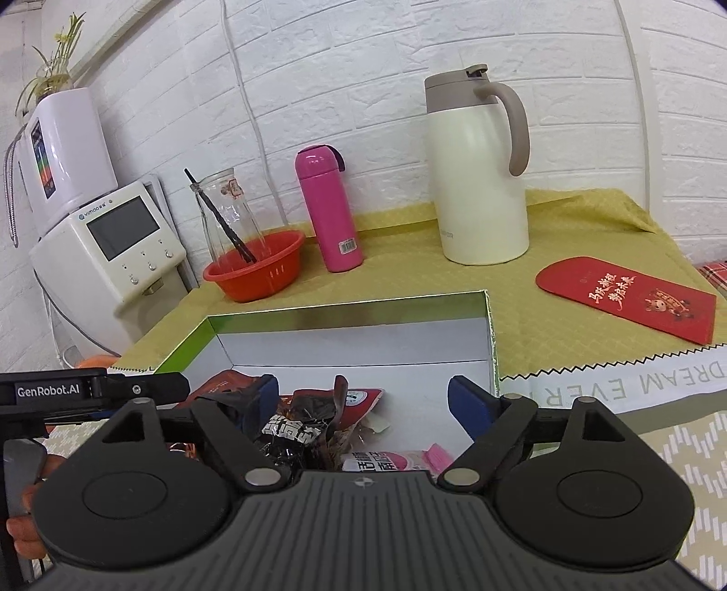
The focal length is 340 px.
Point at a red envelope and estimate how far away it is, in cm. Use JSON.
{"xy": [631, 298], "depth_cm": 27.9}
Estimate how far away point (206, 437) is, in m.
0.07
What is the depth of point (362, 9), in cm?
39.8
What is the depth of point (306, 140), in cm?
54.3
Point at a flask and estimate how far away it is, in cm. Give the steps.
Position in the image: (329, 213)
Edge pixels: (309, 214), (348, 202)
Size in the image = √((348 - 309)² + (214 - 202)²) = 41 px
Actual size ≈ 6.4 cm
Distance from the camera = focal length × actual size / size in the image = 340 × 6.4 / 41 = 53.1 cm
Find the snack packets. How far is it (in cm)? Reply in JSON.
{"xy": [363, 460], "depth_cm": 16.3}
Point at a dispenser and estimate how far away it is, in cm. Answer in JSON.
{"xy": [118, 253], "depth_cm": 55.2}
